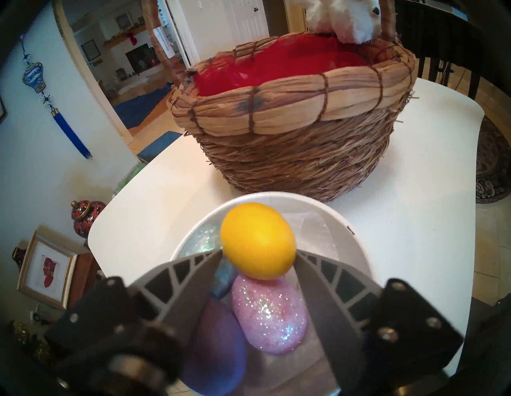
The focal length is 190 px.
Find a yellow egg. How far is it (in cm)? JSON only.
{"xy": [256, 235], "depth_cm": 9.7}
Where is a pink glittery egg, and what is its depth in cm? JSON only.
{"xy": [270, 311], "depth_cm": 10.0}
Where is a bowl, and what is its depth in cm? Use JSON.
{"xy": [302, 371], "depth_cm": 9.2}
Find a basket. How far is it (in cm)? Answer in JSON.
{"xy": [306, 135], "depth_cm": 12.0}
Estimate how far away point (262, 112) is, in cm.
10.9
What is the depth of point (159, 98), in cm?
333.0
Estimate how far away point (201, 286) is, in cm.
8.8
